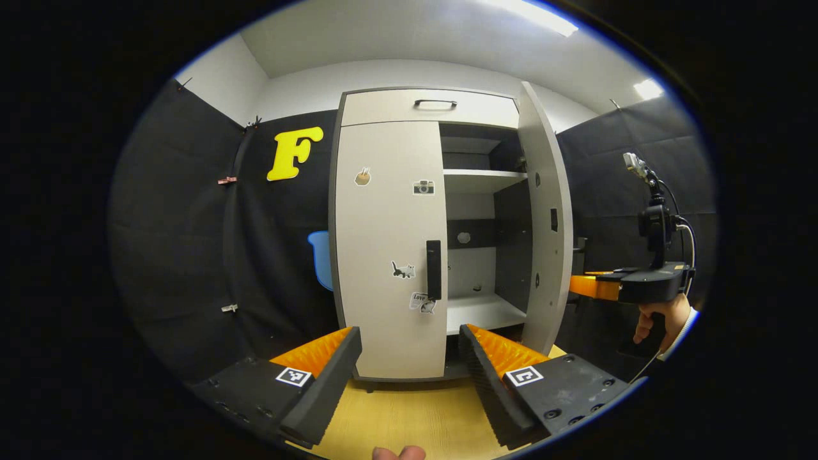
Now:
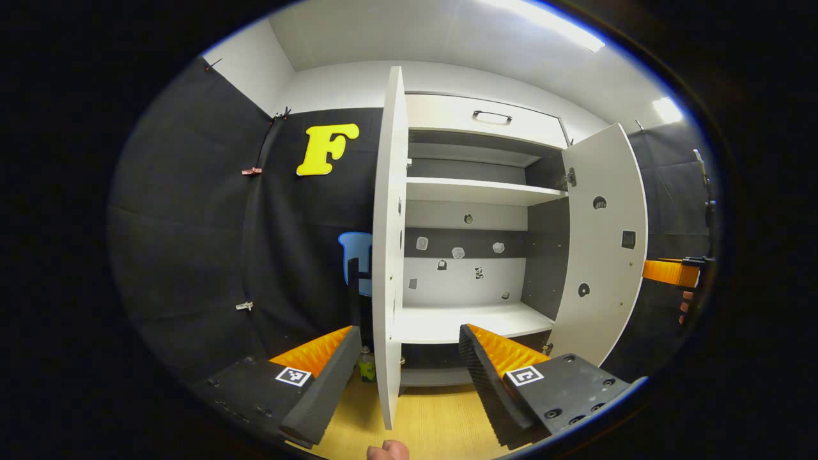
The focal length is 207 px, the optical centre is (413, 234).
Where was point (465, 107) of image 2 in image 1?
[409, 99]
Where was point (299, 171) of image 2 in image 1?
[269, 177]
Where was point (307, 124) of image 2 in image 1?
[276, 131]
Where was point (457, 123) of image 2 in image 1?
[398, 115]
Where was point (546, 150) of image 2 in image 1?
[501, 132]
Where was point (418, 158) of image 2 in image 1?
hidden
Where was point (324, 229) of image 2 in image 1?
[295, 231]
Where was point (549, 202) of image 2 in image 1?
[512, 186]
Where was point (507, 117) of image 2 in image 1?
[451, 103]
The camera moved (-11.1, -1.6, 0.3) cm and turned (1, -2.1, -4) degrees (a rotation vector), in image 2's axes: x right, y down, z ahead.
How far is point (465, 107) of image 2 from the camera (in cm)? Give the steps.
Same point in image 1: (409, 99)
Lens distortion: too large to triangulate
Depth by eye ≈ 46.1 cm
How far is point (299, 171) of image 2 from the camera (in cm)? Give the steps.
Same point in image 1: (269, 177)
Lens distortion: too large to triangulate
Depth by eye ≈ 79.9 cm
